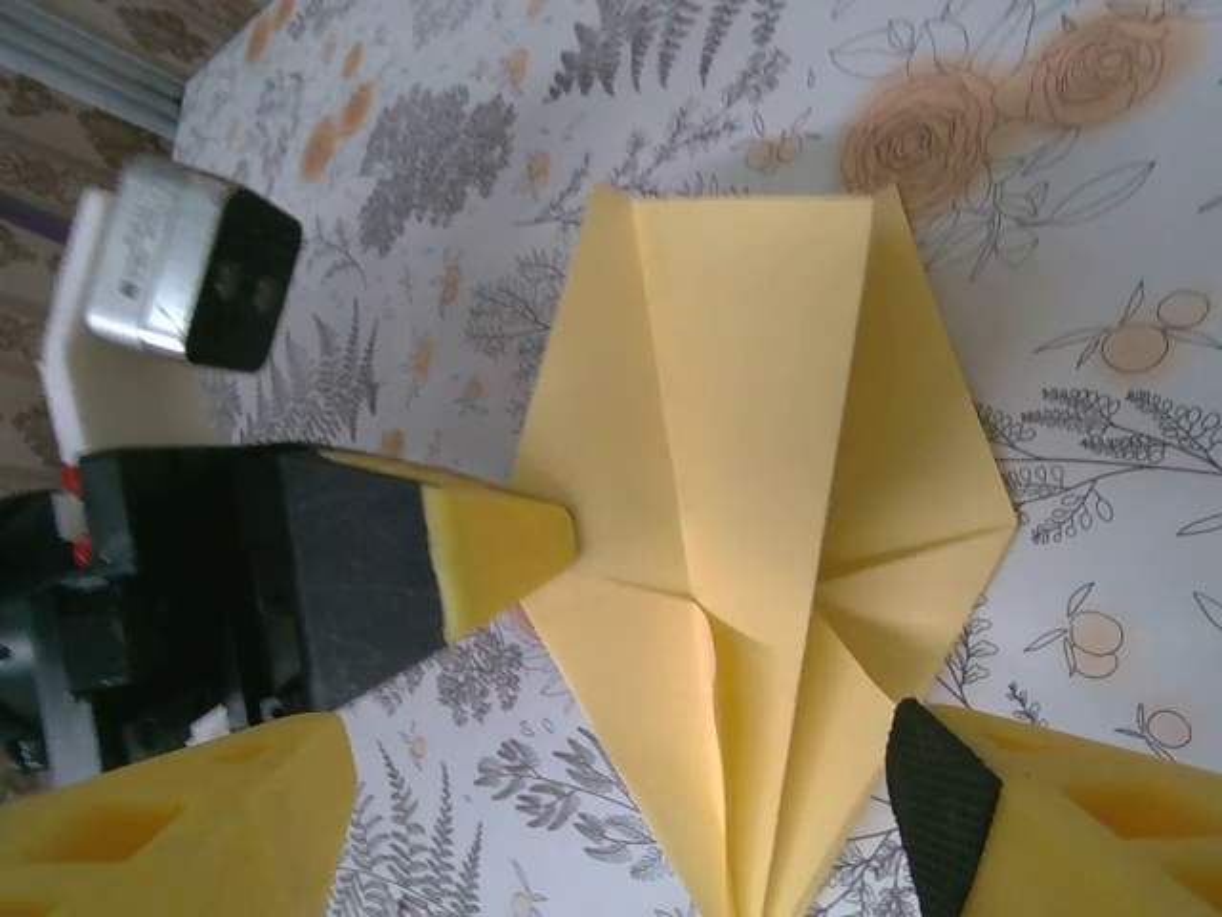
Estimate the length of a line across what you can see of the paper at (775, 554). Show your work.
Physical size ~ 9.7 cm
Endpoints: (580, 552), (1000, 557)
Apparent size = sqrt((1000 - 580)**2 + (557 - 552)**2) = 420 px
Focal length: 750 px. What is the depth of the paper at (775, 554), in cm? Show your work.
Distance = focal length * physical size / apparent size = 750 * 9.7 / 420 = 17.3 cm
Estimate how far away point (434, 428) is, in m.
0.314
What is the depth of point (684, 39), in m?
0.257
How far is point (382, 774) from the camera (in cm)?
29.9
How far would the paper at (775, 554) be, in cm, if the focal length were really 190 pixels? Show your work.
Distance = focal length * physical size / apparent size = 190 * 9.7 / 420 = 4.4 cm
